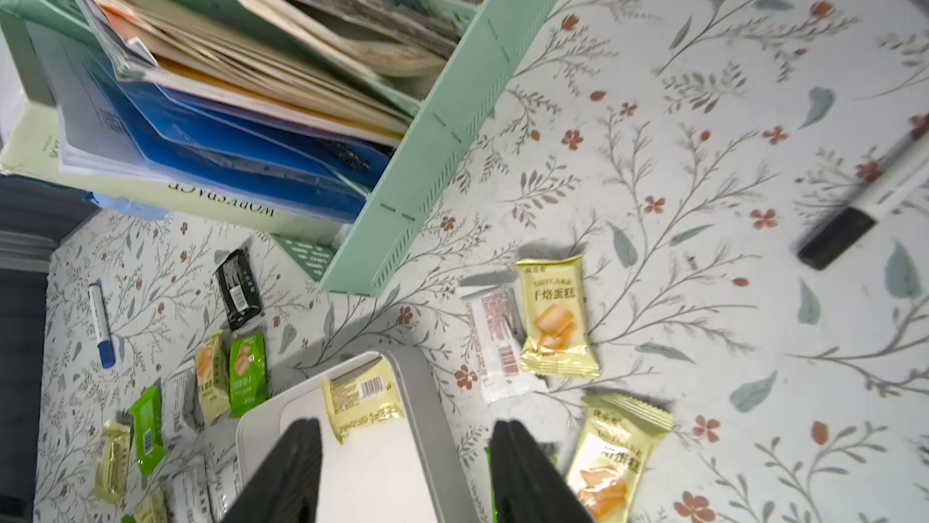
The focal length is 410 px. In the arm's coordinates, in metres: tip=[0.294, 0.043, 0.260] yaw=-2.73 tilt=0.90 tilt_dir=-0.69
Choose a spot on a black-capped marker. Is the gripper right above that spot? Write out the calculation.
Black-capped marker: pixel (883, 192)
Spot straight below the gripper: (577, 378)
Offset right in the picture ≈ 0.179 m
Offset up in the picture ≈ 0.101 m
Picture right, in the arm's axes = (cos(yaw), sin(yaw)) = (cos(-2.73), sin(-2.73)) = (-0.916, -0.400)
Picture up, in the arm's axes = (-sin(yaw), cos(yaw)) = (0.400, -0.916)
Move = offset right × picture right + offset up × picture up = 0.179 × (-0.916, -0.400) + 0.101 × (0.400, -0.916) = (-0.124, -0.164) m
Goal = tip + move = (0.294, 0.043) + (-0.124, -0.164) = (0.170, -0.121) m
Distance to move = √((-0.124)² + (-0.164)²) = 0.206 m
Lined up (within 0.02 m)? 0.206 ≥ 0.02, so no
